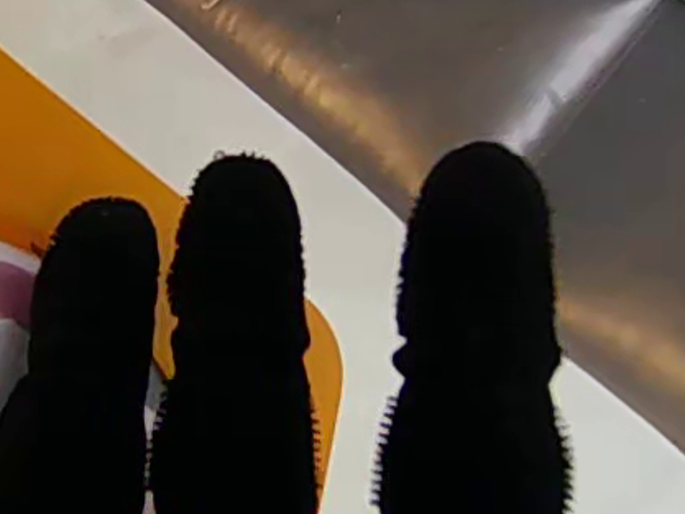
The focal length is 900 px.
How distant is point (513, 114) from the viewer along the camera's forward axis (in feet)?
1.74

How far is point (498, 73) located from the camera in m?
0.54

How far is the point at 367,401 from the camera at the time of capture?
0.53m

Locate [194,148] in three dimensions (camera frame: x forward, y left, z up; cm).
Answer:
(62.2, 10.6, 7.6)

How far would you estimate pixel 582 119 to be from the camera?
0.51 m

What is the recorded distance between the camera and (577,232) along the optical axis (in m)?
0.50

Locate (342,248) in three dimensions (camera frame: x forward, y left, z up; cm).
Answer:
(55.7, 0.3, 0.5)

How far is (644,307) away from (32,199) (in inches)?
15.14

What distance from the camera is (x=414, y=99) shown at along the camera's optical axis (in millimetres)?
557

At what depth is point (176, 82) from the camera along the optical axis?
25.12 inches

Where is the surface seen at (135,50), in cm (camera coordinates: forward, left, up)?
(66.1, 15.8, 15.6)

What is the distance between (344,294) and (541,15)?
7.69 inches

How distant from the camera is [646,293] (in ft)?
1.57

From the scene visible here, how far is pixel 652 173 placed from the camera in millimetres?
492

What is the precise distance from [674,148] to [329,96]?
20.4 centimetres
